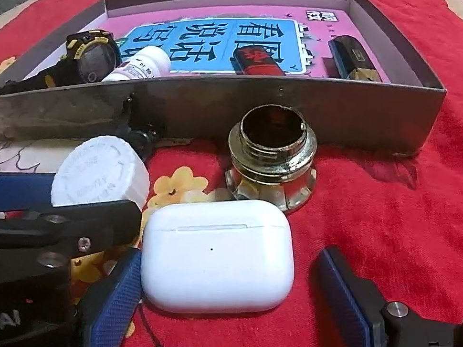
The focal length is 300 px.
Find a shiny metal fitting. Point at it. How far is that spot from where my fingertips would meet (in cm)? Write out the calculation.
Where the fingertips would meet: pixel (237, 255), depth ≈ 12.9 cm
Shiny metal fitting: pixel (272, 145), depth ≈ 11.6 cm
Ahead = object depth - fingertip depth = 11.6 - 12.9 = -1.3 cm
Right of the fingertips ≈ 1.4 cm
Down from the fingertips ≈ -4.8 cm
Total distance = sqrt(ahead^2 + right^2 + down^2) = sqrt((-1.3)^2 + 1.4^2 + (-4.8)^2) = 5.2 cm
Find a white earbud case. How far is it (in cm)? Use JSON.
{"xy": [209, 257], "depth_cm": 10.1}
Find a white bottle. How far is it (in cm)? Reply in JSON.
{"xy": [150, 61], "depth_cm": 16.0}
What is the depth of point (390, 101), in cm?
12.3
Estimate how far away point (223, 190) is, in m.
0.135
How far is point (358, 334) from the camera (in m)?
0.070
